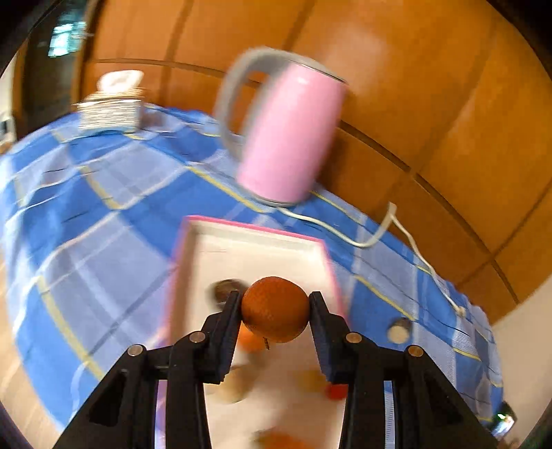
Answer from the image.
Question: Determine whether the spot at (111, 196) is located at a distance greater than 500 mm from the camera.
Answer: Nope

Question: What is the distance between the camera and the spot at (158, 341)? Reply in plain English.
Answer: From the viewpoint of this photo, the spot at (158, 341) is 162 mm away.

Question: Give the depth of the spot at (239, 251) relative to the camera. Reply in plain English.
Answer: The spot at (239, 251) is at a depth of 267 mm.

Question: What's the camera depth reading for the spot at (393, 120)? Reply in plain English.
Answer: The camera is separated from the spot at (393, 120) by 340 mm.

Question: From the camera, how far is the spot at (439, 326)? Reply in plain English.
Answer: The image puts the spot at (439, 326) at a depth of 329 mm.

Question: Compared with the spot at (209, 343), is the spot at (262, 242) closer to the camera?
Answer: Nope

Question: Could you work out the distance between the spot at (111, 196) and the spot at (262, 242)? Reply in plain English.
Answer: Measured in 3D, the distance from the spot at (111, 196) to the spot at (262, 242) is 246 mm.

